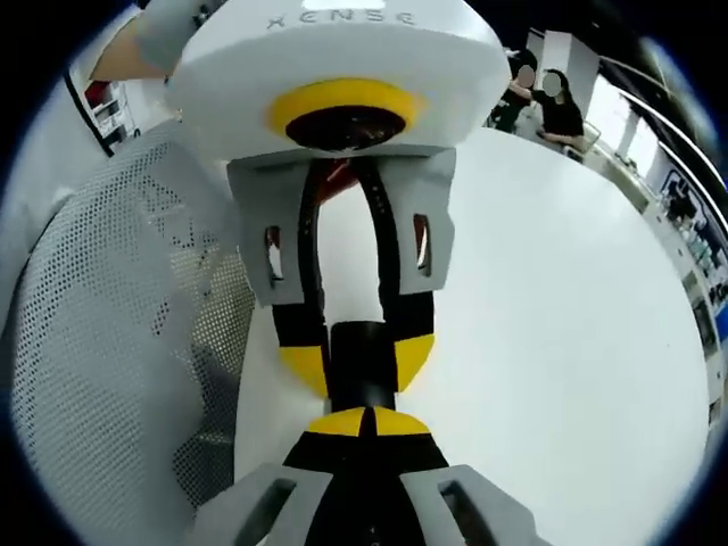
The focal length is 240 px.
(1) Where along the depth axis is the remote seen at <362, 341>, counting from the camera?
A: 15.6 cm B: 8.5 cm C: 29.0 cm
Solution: A
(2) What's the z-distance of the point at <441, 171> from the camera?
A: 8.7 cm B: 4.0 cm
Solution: A
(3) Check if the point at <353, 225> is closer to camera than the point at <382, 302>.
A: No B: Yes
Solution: A
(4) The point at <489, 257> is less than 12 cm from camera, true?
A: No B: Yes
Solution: A
